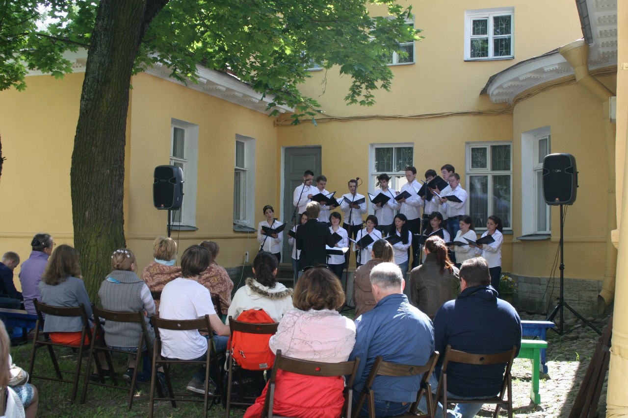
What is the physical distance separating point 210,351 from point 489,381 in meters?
2.08

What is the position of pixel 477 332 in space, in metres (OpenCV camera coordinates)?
(1.10, 0.83, 4.10)

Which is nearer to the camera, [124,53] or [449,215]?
[124,53]

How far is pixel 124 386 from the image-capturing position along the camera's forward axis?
5484 millimetres

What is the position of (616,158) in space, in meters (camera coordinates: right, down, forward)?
(1.67, -0.28, 3.37)

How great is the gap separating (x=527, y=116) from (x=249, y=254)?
601cm

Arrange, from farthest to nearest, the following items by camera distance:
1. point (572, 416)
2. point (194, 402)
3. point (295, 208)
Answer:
point (295, 208) → point (194, 402) → point (572, 416)

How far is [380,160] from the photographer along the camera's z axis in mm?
13258

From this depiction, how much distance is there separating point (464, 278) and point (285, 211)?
975 centimetres

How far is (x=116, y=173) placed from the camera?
21.2 ft

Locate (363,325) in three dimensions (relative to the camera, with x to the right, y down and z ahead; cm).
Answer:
(30, 71, 374)

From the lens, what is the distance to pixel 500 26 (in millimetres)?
12516

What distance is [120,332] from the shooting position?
204 inches

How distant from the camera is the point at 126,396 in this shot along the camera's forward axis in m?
5.28

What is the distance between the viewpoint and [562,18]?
11.9 m

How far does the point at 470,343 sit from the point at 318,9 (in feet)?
19.0

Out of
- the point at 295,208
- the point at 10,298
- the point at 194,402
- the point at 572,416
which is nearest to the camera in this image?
the point at 572,416

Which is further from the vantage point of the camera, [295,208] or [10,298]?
[295,208]

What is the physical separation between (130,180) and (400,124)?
19.5 feet

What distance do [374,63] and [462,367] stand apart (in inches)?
221

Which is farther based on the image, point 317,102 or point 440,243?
point 317,102

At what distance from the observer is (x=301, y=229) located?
9250 mm

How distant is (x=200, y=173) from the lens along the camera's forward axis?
11312mm
